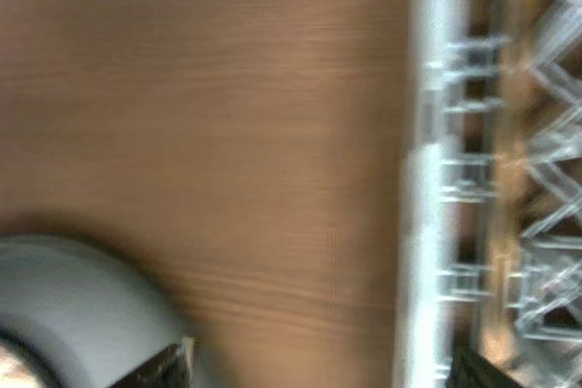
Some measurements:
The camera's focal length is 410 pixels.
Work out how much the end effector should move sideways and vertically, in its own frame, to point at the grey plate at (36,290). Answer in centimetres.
left: 24.2 centimetres; down: 13.3 centimetres
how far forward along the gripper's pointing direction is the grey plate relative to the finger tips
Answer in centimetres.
21.8 centimetres
